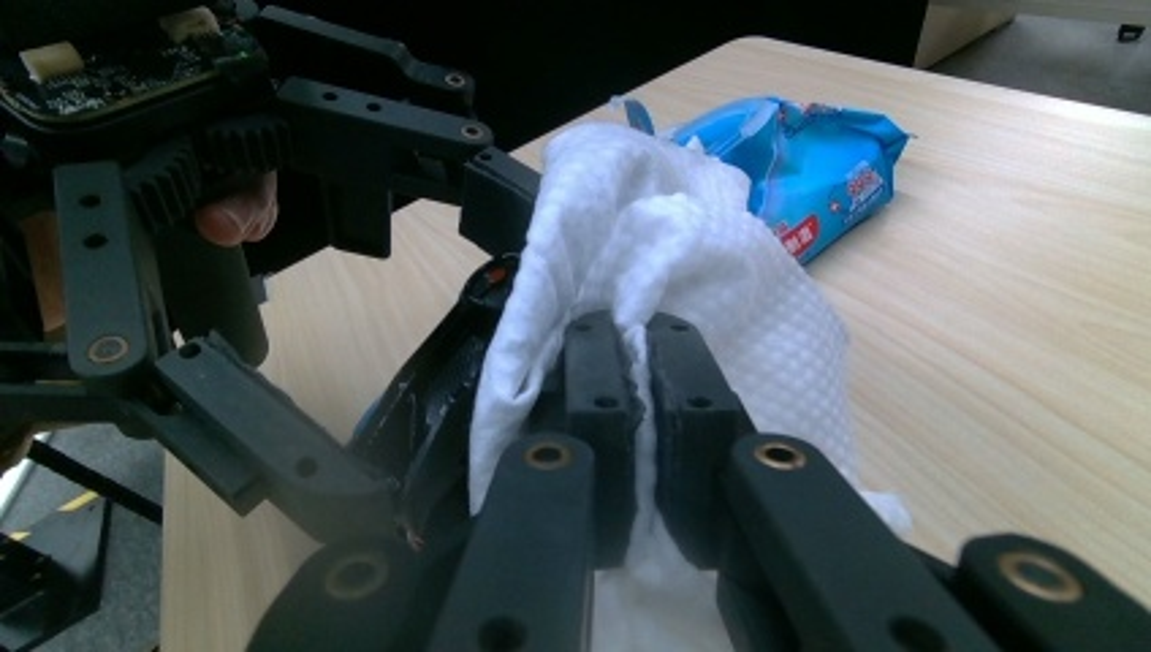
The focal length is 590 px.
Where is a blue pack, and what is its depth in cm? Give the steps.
Pixel: (818, 153)
Opposite edges: (744, 98), (871, 213)
Apparent span = √((871 − 744)² + (213 − 98)²) = 171 px
True span ≈ 9.7 cm
Depth = focal length × true span ÷ apparent span = 590 × 9.7 ÷ 171 = 33.5 cm
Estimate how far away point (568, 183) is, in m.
0.105
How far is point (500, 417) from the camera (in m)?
0.090
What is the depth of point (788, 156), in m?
0.322
